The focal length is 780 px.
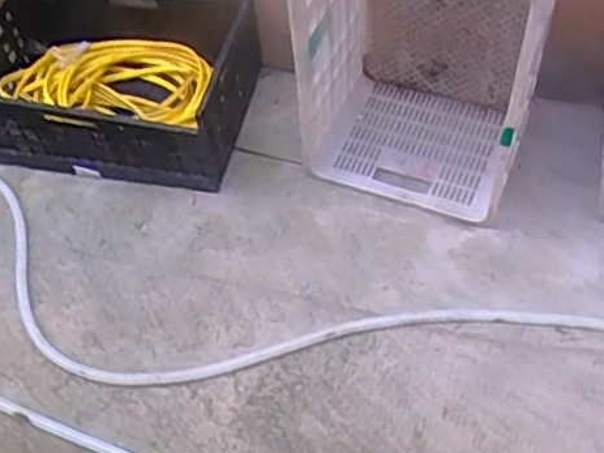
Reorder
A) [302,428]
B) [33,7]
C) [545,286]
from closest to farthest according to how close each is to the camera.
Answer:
[302,428]
[545,286]
[33,7]

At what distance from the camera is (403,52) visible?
1.79 m

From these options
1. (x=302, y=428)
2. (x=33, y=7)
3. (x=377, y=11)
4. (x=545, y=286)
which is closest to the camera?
(x=302, y=428)

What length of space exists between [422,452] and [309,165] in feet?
2.28

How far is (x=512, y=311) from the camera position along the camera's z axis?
149.0cm

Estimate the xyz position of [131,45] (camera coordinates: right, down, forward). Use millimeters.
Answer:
(-423, -449, 1902)

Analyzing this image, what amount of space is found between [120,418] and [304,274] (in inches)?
18.24

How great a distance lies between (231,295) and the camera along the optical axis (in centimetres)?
157.6

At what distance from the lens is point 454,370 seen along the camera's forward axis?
1.44 m

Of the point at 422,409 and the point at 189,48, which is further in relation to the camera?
the point at 189,48

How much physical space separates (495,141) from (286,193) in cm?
46.3

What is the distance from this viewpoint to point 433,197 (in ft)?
5.56

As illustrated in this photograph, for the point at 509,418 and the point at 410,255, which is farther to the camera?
the point at 410,255

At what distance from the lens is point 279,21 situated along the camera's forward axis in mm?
1751

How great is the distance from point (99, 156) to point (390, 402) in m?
0.81

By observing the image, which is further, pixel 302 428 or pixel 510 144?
pixel 510 144

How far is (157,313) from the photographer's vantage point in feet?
5.04

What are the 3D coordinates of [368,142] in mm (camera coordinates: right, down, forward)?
(150, -189, 1764)

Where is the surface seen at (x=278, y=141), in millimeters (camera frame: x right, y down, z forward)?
(-55, -198, 1812)

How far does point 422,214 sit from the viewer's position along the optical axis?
167.2 centimetres

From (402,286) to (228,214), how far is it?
41.3 centimetres

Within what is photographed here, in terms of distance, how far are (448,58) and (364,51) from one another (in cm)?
19.1

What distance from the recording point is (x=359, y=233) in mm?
1674
